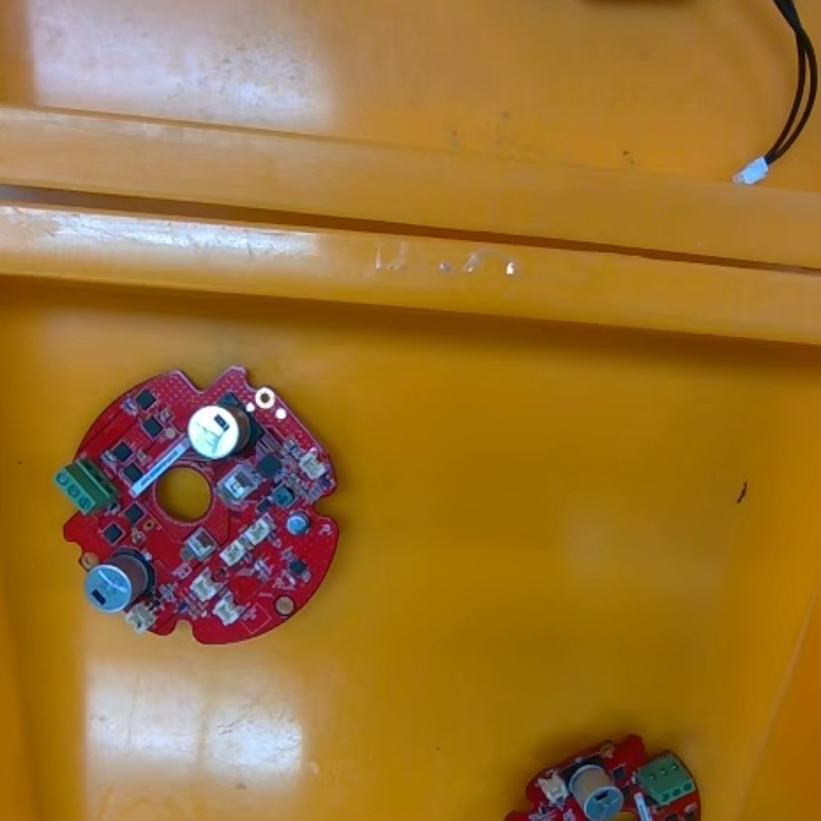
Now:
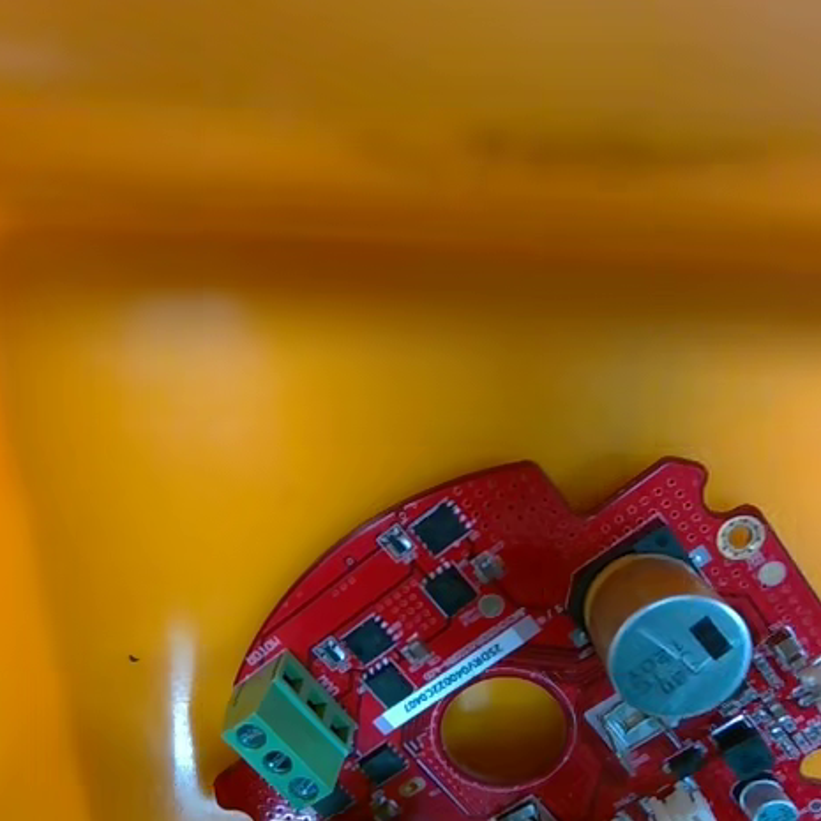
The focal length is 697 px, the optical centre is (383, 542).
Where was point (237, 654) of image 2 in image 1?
[69, 458]
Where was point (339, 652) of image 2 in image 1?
[111, 458]
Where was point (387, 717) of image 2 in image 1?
[133, 489]
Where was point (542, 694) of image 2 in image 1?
[202, 483]
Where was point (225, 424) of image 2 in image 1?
[61, 354]
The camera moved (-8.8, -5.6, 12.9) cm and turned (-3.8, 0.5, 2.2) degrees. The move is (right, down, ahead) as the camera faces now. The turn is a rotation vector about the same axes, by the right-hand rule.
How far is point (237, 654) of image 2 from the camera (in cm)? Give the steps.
In image 1: (69, 458)
Lens distortion: small
Corrected for the turn = (69, 458) rotated by (3.8, -0.5, -2.2) degrees = (55, 423)
Shift in y = 423 - 654 = -231 px
Pixels from centre = 423 - 542 = -119 px
Depth = (focal length · move down - pixels from centre · move ahead) / shift = (697 · (-5.6) - (-119) · 12.9) / (-231) = (-3903.2 - (-1535.1)) / (-231) = -2368.1 / (-231) = 10.3 cm
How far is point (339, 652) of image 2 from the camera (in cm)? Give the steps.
In image 1: (111, 458)
Lens distortion: small
Corrected for the turn = (111, 458) rotated by (3.8, -0.5, -2.2) degrees = (97, 421)
Shift in x = 97 - 339 = -242 px
Pixels from centre = 97 - 383 = -286 px
Depth = (focal length · move right - pixels from centre · move ahead) / shift = (697 · (-8.8) - (-286) · 12.9) / (-242) = (-6133.6 - (-3689.4)) / (-242) = -2444.2 / (-242) = 10.1 cm
